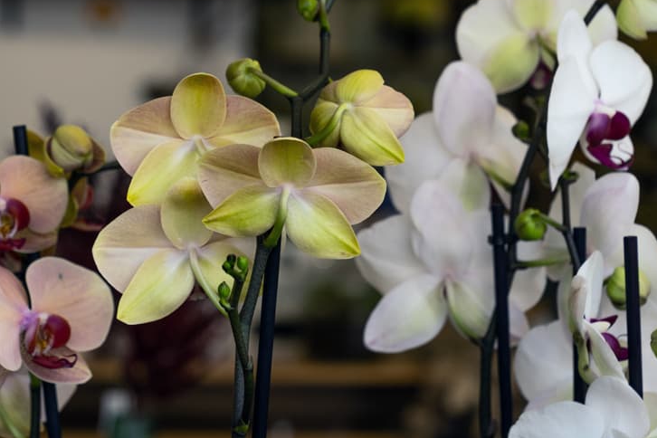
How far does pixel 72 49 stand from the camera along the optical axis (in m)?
4.73

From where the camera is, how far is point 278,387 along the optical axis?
10.7ft

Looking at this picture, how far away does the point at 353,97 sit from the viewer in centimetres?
41

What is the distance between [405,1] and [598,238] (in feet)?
16.9

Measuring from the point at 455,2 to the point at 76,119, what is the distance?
2.13 metres

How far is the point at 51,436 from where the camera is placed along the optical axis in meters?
0.44

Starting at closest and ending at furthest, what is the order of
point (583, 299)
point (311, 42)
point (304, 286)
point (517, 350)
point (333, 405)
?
1. point (583, 299)
2. point (517, 350)
3. point (333, 405)
4. point (304, 286)
5. point (311, 42)

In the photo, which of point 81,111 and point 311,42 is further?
point 311,42

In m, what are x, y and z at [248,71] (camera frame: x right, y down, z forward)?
(-0.03, -0.06, 0.42)

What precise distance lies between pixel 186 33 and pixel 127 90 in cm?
36

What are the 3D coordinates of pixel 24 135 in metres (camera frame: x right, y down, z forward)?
(-0.13, -0.04, 0.47)

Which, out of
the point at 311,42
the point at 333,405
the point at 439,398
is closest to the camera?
the point at 439,398

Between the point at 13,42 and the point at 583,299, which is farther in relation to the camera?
the point at 13,42

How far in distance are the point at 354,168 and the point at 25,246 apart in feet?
0.51

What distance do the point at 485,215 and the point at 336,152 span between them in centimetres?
15

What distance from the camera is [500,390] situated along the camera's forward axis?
1.65 feet

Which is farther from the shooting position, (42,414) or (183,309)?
(183,309)

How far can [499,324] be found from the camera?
19.5 inches

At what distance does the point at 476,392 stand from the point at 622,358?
1.34 meters

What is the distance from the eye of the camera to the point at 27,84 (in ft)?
15.4

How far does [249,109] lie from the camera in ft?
1.37

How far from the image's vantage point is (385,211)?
3.97 metres

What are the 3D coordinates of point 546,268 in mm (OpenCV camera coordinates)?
(101, 23, 525)
